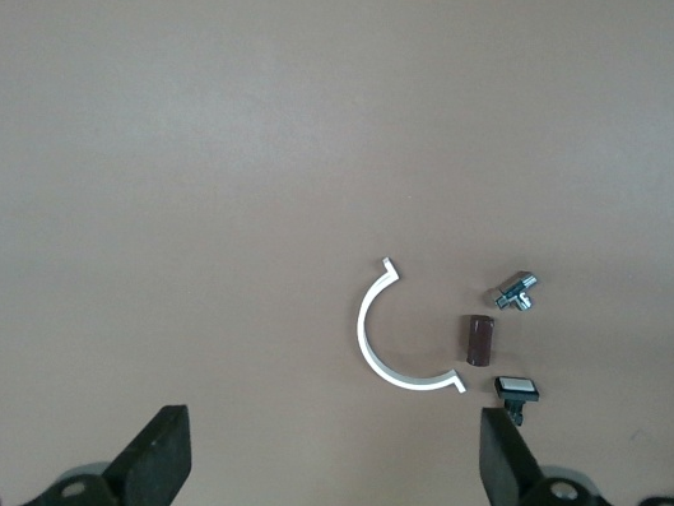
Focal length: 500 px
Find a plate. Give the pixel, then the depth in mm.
This photo doesn't show any plate.
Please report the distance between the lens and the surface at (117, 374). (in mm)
697mm.
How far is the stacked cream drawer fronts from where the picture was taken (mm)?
I don't see any stacked cream drawer fronts in this image.
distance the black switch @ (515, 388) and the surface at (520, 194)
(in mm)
Just about 246mm.
